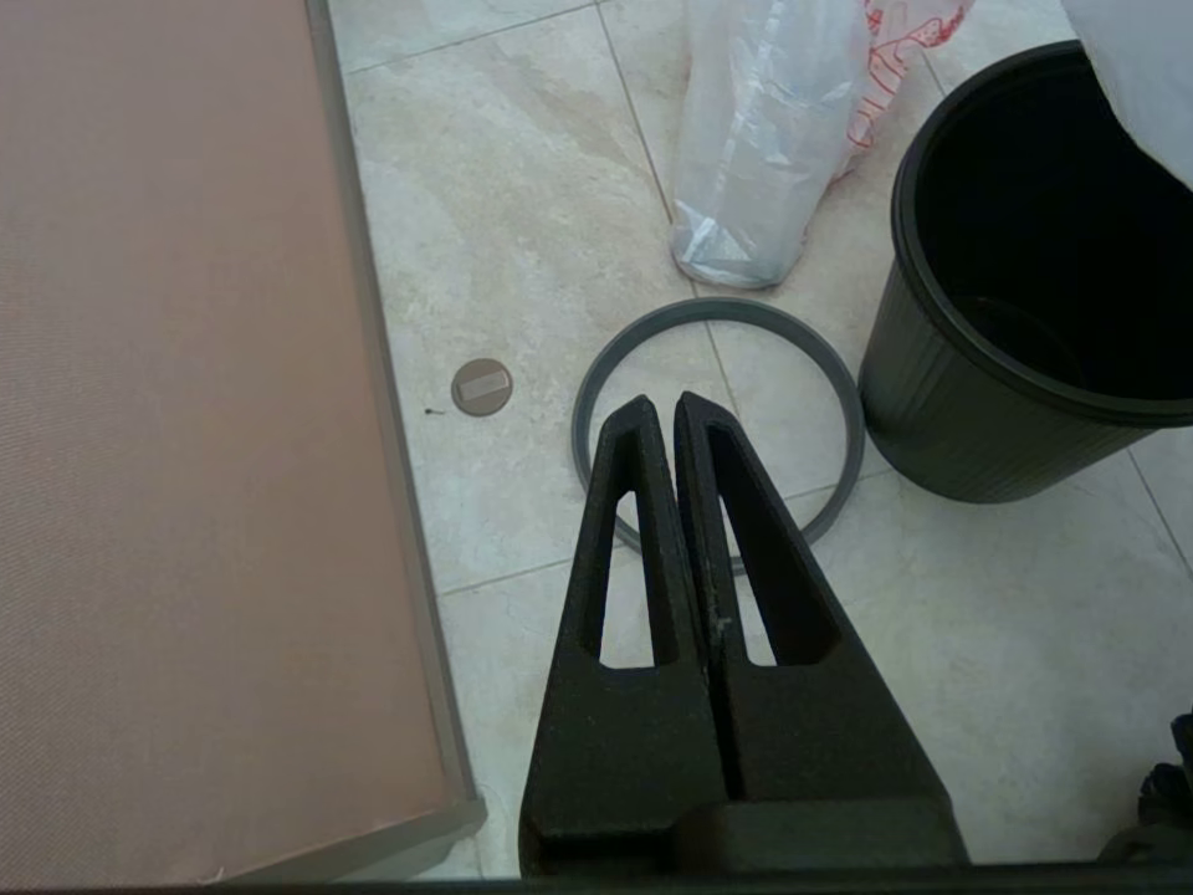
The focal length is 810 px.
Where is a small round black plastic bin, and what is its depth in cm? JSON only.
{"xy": [1100, 318], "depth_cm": 71.1}
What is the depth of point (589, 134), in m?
0.936
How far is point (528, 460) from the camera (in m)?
0.779
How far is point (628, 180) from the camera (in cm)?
90.7
